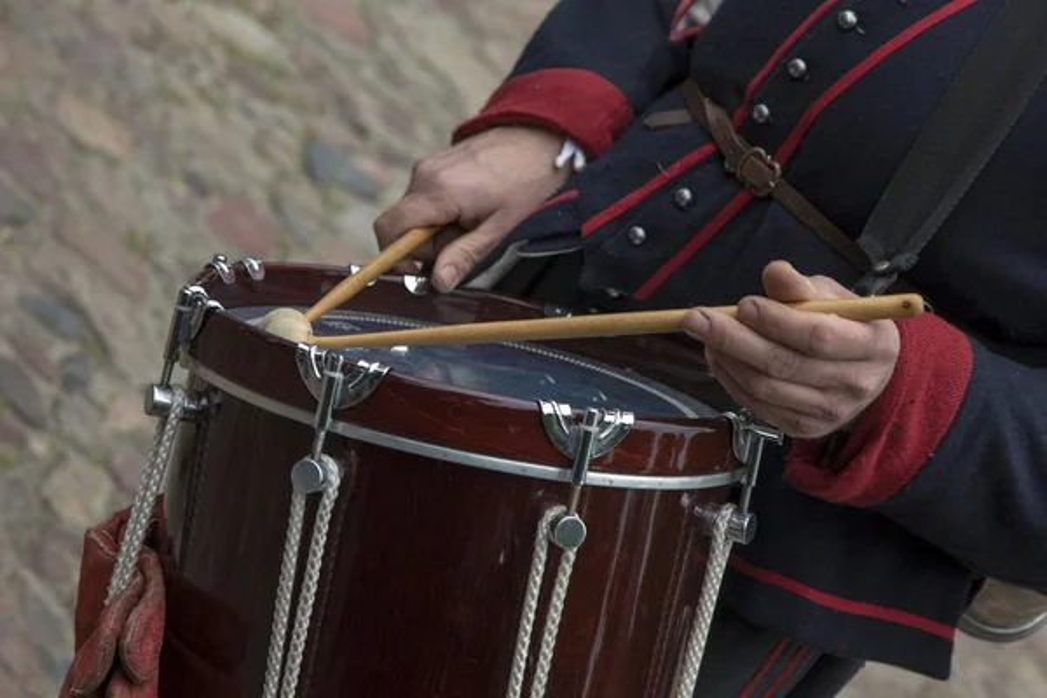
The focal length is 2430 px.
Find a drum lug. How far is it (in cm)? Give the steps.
Position in the image: (175, 341)
Edge pixels: (152, 416), (199, 287)
Size in pixels = sqrt((199 - 152)^2 + (416 - 287)^2) = 137 px
Actual size: about 9.1 cm
Depth = focal length * actual size / size in pixels = 2430 * 9.1 / 137 = 161.4 cm
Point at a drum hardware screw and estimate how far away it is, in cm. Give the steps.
Position in the image: (578, 473)
Edge pixels: (564, 548), (594, 409)
Size in pixels = sqrt((594 - 564)^2 + (548 - 409)^2) = 142 px
Actual size: about 8.8 cm
Depth = focal length * actual size / size in pixels = 2430 * 8.8 / 142 = 150.6 cm
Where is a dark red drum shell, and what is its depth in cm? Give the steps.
Position in the image: (440, 400)
Edge pixels: (210, 321), (728, 442)
Size in pixels = sqrt((728 - 210)^2 + (442 - 321)^2) = 532 px
Actual size: about 33.4 cm
Depth = focal length * actual size / size in pixels = 2430 * 33.4 / 532 = 152.6 cm
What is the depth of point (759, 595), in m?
1.72
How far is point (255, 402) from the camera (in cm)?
154.3
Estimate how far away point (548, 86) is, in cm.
190.2
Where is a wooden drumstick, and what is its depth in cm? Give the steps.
Position in the image: (611, 325)
Edge pixels: (313, 341), (920, 304)
Size in pixels = sqrt((920 - 313)^2 + (341 - 304)^2) = 608 px
Actual size: about 37.6 cm
Depth = focal length * actual size / size in pixels = 2430 * 37.6 / 608 = 150.3 cm
